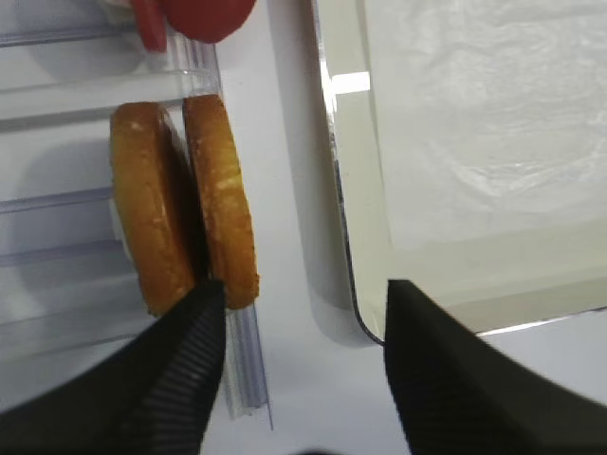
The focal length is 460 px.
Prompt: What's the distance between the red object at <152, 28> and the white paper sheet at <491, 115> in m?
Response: 0.198 metres

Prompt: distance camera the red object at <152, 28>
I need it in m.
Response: 0.203 metres

